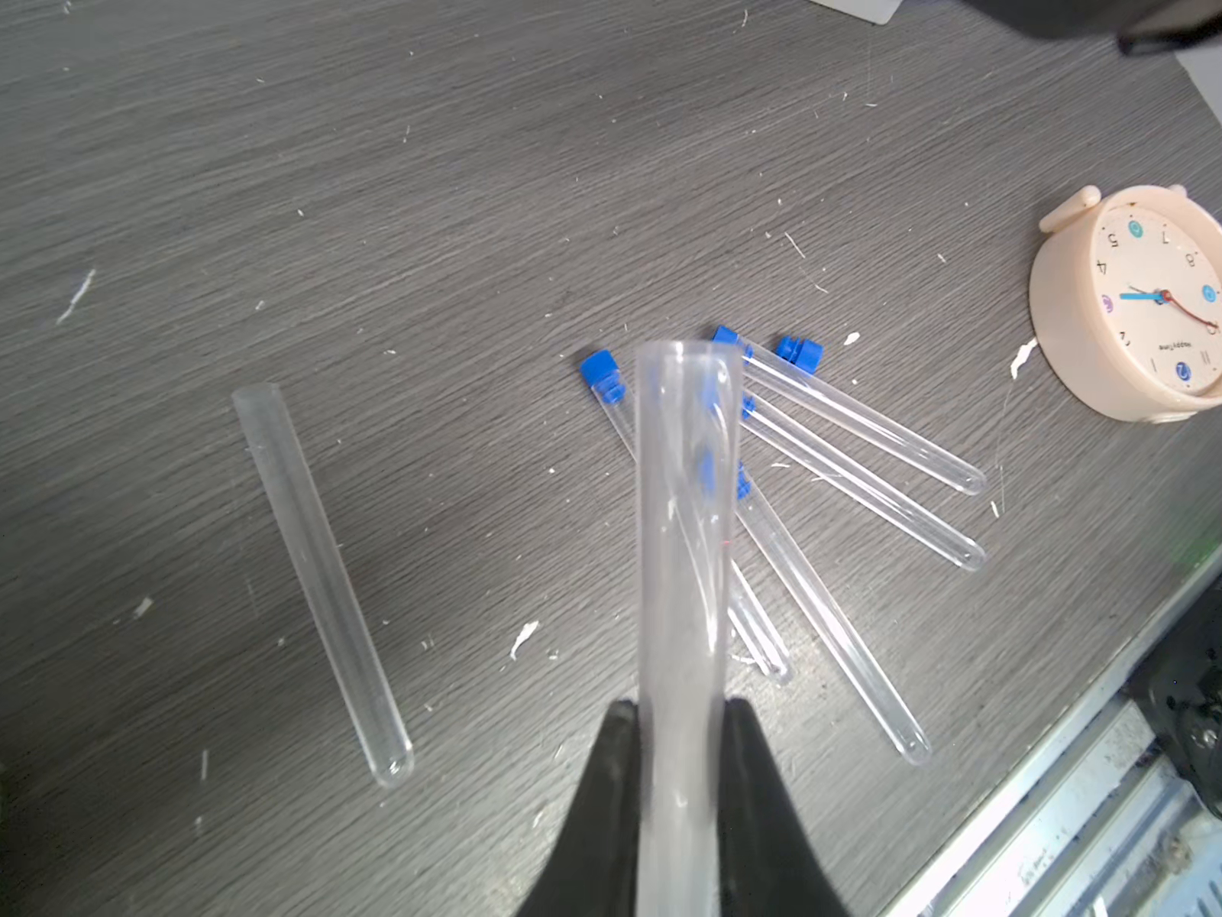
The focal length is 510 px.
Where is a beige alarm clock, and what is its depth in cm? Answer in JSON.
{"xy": [1142, 291], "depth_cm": 28.7}
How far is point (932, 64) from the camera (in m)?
0.326
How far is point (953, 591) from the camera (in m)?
0.257
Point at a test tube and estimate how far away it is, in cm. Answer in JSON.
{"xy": [287, 482], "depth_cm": 20.0}
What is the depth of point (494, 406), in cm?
22.4
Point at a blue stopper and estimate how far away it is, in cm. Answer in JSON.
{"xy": [598, 367], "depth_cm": 22.3}
